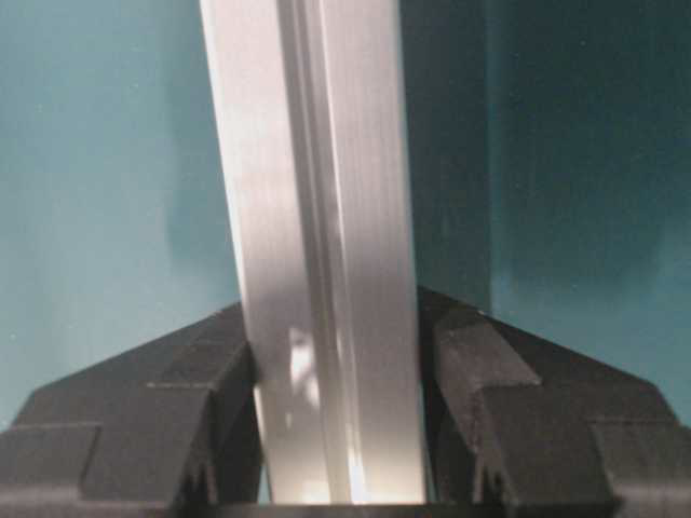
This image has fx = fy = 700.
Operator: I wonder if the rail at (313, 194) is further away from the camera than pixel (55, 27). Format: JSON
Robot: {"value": false}
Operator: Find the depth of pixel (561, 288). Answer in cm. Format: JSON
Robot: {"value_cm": 16.6}
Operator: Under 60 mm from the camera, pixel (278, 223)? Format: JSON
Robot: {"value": false}
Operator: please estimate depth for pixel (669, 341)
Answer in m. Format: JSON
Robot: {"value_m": 0.169}
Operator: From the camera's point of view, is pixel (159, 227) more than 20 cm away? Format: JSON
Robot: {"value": false}
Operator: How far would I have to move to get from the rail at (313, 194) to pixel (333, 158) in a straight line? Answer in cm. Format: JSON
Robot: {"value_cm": 0.7}
